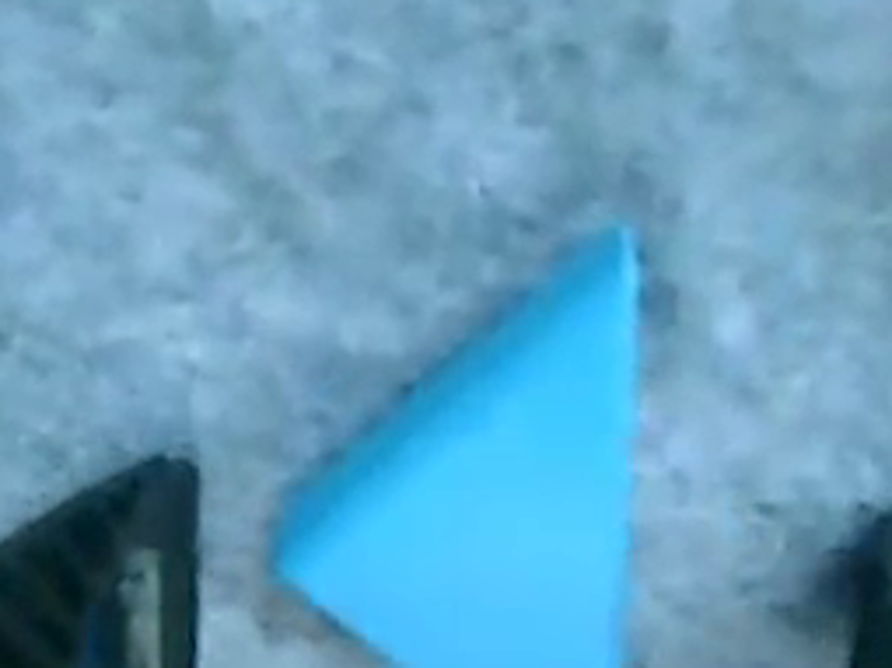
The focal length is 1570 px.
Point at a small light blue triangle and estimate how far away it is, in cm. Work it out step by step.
Position in the image: (459, 536)
Edge pixels: (293, 513), (628, 523)
Size in pixels = √((628 − 293)² + (523 − 513)²) = 335 px
Actual size ≈ 2.3 cm
Depth = focal length × actual size ÷ size in pixels = 1570 × 2.3 ÷ 335 = 10.8 cm
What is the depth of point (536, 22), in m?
0.10
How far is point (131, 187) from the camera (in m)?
0.10
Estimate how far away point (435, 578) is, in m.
0.10
